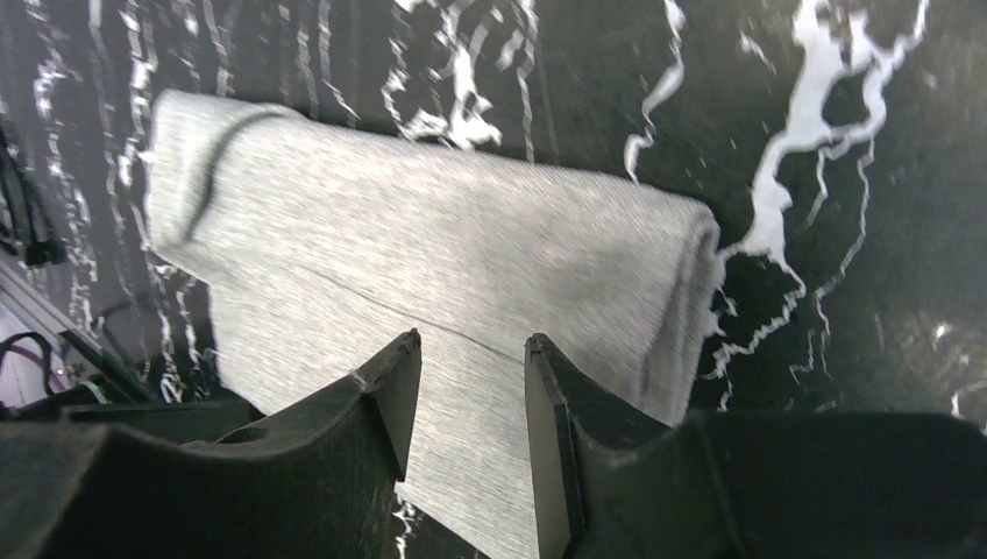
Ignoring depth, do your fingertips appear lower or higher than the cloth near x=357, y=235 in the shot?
lower
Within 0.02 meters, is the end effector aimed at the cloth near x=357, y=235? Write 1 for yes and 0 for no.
0
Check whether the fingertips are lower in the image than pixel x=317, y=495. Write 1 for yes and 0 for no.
0
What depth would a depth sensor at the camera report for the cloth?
0.196 meters
